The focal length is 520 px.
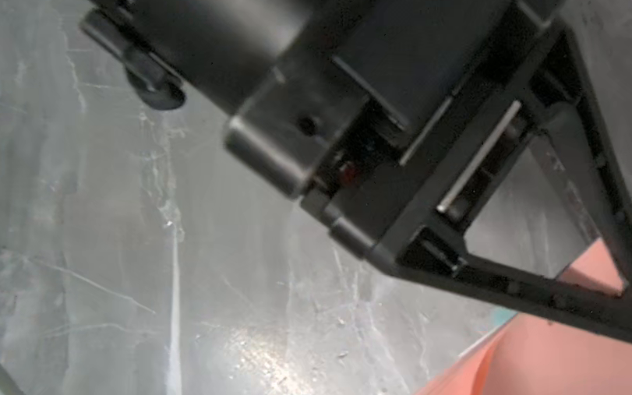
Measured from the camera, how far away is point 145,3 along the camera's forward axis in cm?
11.2

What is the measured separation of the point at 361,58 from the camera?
81mm

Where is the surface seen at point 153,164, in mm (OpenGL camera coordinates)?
(-71, 13, -287)

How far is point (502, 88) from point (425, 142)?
0.020 m

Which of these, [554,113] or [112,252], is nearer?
[554,113]

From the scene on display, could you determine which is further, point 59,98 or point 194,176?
point 59,98

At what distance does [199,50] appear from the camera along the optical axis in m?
0.110

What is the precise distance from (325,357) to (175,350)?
0.229 feet

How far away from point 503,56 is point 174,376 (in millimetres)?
214

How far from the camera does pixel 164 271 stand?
0.900ft

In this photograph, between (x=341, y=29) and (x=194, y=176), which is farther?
(x=194, y=176)

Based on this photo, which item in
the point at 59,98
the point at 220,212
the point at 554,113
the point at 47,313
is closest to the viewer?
the point at 554,113

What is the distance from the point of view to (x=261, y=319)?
0.829 ft

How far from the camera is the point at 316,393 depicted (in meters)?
0.237

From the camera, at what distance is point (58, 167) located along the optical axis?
304 millimetres

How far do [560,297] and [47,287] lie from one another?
25.0 cm

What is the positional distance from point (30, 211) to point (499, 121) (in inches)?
10.17

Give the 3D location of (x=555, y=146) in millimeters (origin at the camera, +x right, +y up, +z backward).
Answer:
(56, 12, -117)

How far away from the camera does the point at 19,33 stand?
32.7cm

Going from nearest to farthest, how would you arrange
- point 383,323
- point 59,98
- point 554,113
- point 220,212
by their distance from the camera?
1. point 554,113
2. point 383,323
3. point 220,212
4. point 59,98

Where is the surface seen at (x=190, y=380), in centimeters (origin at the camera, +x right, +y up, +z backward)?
(-5.3, -7.8, -25.9)

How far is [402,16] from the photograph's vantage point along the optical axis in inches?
3.20

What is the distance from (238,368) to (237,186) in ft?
0.257
